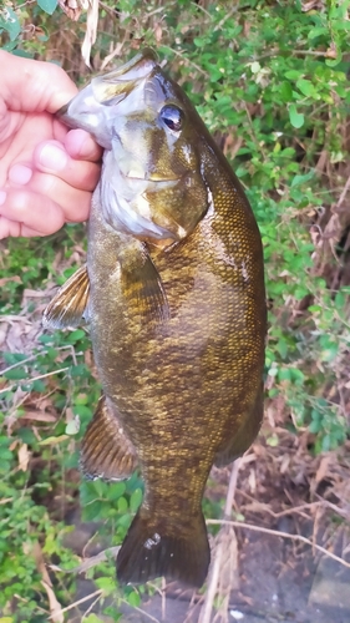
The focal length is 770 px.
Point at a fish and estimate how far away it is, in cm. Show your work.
Pixel: (163, 312)
Edge pixels: (148, 50), (186, 584)
Span in the image = √((186 - 148)² + (584 - 50)²) = 535 px
Actual span ≈ 33.5 cm
Distance = focal length × actual span / span in the image = 770 × 33.5 / 535 = 48.2 cm
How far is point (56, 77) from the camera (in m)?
0.492
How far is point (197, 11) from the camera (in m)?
0.653
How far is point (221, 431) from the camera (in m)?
0.512
